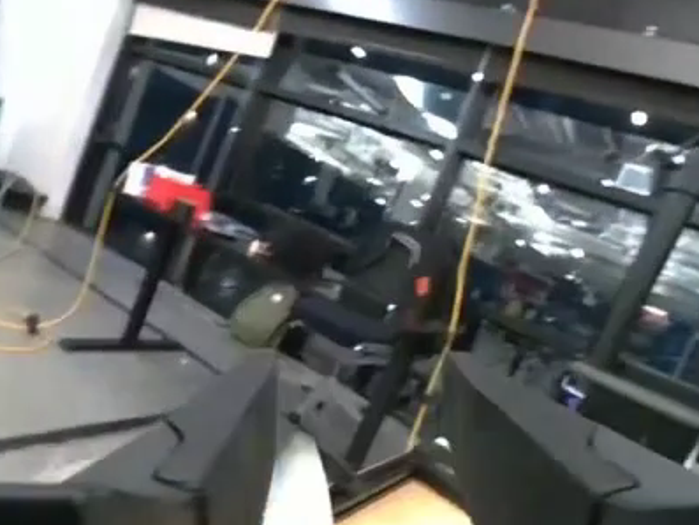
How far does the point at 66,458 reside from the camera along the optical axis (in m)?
1.740

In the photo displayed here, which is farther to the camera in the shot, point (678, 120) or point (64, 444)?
point (678, 120)

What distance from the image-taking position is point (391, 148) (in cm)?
378.2

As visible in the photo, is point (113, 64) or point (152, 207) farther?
point (113, 64)

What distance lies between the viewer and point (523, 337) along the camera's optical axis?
3.438 meters

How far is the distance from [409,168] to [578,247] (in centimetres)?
111.8

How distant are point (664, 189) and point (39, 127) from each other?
4.837 m

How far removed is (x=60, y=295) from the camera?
3.117 m

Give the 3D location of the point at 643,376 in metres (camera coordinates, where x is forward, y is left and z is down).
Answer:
(1.005, -0.500, 0.195)

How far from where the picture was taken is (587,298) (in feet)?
10.913

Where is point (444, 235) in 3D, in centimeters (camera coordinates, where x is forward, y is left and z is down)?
(354.4, -57.2, -16.5)

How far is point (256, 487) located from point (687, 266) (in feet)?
11.299

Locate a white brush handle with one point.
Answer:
[293, 515]

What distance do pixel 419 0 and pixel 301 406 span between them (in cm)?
255.8

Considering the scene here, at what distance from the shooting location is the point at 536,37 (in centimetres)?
323.3

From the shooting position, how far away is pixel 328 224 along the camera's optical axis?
389.1cm

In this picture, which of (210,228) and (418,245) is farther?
(418,245)

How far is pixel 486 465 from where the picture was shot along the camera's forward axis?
0.279 feet
